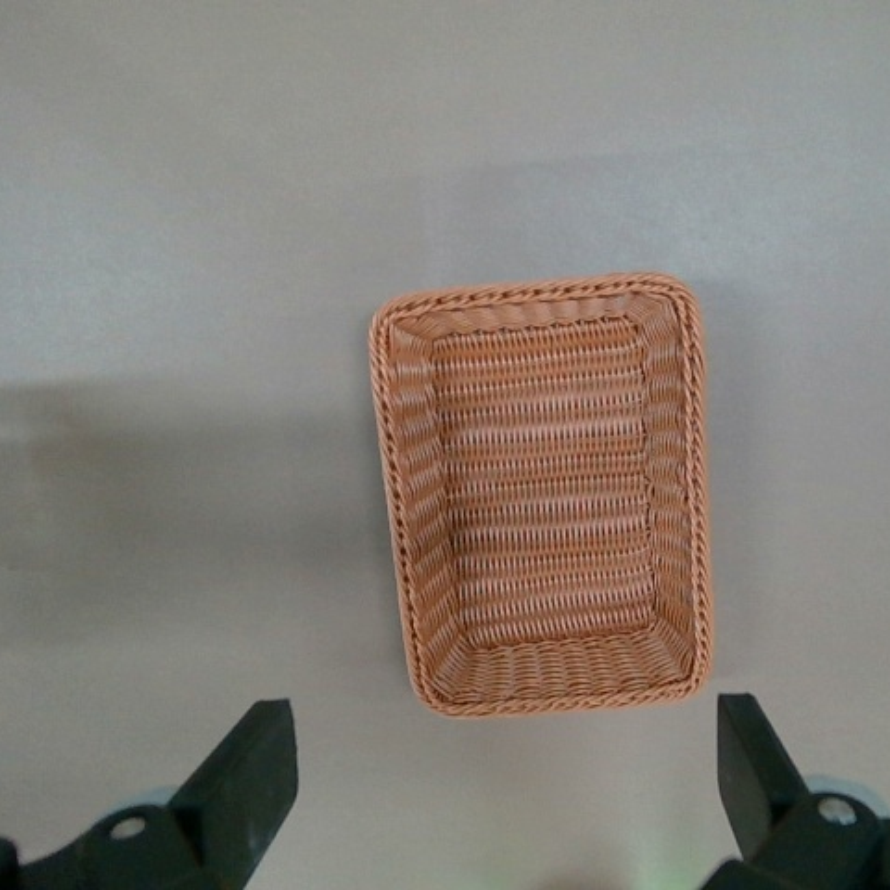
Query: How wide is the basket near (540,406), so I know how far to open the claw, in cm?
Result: Approx. 24.0cm.
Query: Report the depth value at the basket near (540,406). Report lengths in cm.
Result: Approx. 59.3cm.
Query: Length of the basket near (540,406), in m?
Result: Approx. 0.339m.
